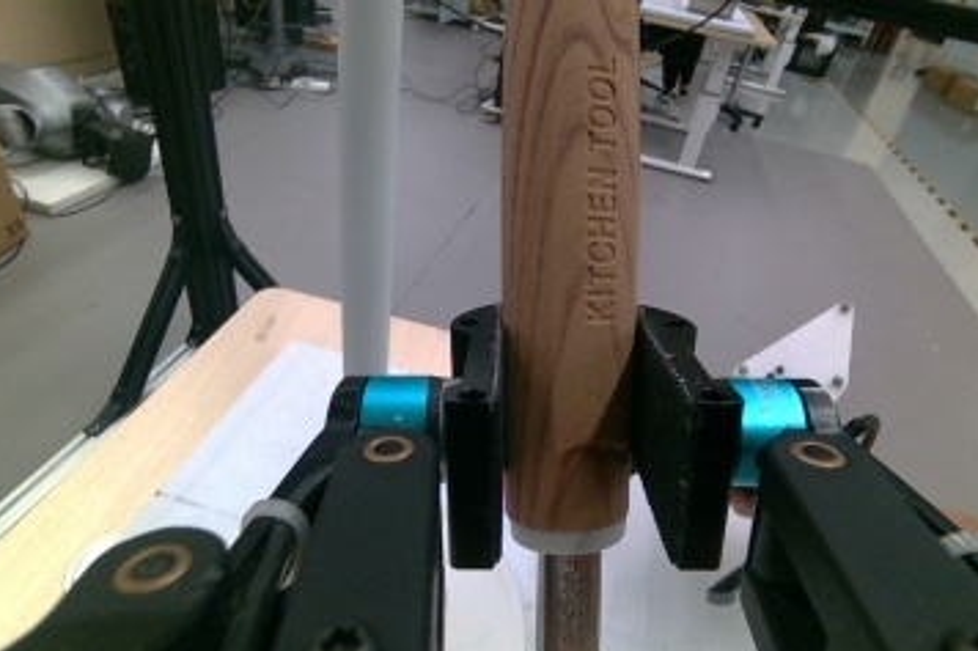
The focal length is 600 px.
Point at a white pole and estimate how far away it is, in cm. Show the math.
Location: (364, 157)
Edges: (342, 188), (394, 188)
Span in pixels = 394 - 342 = 52 px
True span ~ 1.8 cm
Depth = focal length * true span / span in pixels = 600 * 1.8 / 52 = 20.8 cm
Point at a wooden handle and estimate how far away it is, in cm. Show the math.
Location: (572, 48)
Edges: (504, 266), (635, 266)
Span in pixels = 635 - 504 = 131 px
True span ~ 2.0 cm
Depth = focal length * true span / span in pixels = 600 * 2.0 / 131 = 9.2 cm
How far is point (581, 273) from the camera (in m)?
0.088
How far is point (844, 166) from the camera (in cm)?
334.2
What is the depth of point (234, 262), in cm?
129.7
